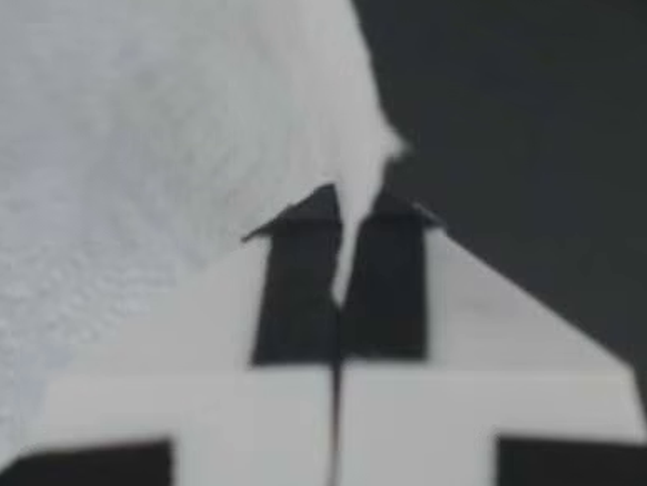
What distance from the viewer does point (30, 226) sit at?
196mm

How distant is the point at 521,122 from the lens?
0.236 meters

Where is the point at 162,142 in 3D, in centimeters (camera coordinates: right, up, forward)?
(-3.1, 1.9, 20.6)

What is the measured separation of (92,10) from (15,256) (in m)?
0.052

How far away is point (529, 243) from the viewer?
0.752 ft

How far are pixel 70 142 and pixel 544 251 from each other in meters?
0.102

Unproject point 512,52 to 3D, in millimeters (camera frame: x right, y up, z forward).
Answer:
(43, 43, 241)

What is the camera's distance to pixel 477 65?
23.7 centimetres

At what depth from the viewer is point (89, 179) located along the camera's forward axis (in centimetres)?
20.1

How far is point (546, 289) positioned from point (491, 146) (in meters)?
0.034

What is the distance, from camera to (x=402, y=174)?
225 mm

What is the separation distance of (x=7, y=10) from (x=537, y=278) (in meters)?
0.121

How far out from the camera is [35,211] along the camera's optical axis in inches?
7.77

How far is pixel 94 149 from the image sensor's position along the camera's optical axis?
0.203 metres

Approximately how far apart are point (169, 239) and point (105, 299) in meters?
0.016

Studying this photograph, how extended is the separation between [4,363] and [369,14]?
0.107 meters

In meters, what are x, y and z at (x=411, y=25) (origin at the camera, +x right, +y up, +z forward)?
(0.019, 0.048, 0.235)

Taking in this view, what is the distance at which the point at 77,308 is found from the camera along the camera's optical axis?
195mm
